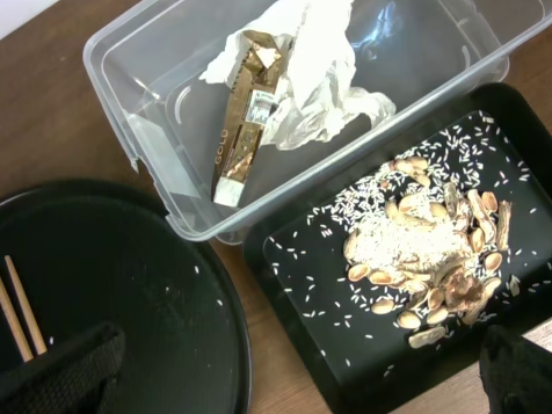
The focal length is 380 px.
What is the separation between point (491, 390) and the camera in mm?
87

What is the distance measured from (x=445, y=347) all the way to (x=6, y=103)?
52.1 cm

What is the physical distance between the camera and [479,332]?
1.039 ft

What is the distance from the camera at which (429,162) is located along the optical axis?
1.117 feet

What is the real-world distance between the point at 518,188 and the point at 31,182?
1.607ft

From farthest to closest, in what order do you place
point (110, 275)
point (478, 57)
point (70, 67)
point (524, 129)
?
point (70, 67) → point (110, 275) → point (478, 57) → point (524, 129)

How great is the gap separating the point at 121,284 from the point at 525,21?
0.417 meters

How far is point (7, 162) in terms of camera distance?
42.7cm

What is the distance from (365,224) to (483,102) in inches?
6.11

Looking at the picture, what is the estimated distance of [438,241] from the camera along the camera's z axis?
328mm

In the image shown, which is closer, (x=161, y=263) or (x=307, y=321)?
(x=307, y=321)

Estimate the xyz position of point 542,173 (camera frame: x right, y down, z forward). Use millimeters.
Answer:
(235, -30, 314)

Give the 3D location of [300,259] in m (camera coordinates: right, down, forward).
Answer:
(0.024, 0.049, 0.353)

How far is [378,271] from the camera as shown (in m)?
0.337

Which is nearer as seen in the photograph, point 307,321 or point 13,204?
point 307,321

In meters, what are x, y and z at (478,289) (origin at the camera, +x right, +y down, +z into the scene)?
(0.171, 0.069, 0.305)

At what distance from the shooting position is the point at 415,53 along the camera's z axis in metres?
0.356

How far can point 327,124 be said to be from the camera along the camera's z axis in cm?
33.9

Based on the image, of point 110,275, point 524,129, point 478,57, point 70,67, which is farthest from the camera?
point 70,67

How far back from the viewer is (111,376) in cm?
9.3

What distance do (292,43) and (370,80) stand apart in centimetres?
8.3

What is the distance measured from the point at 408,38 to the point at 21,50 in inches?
16.72

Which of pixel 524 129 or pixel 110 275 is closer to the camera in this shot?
pixel 524 129
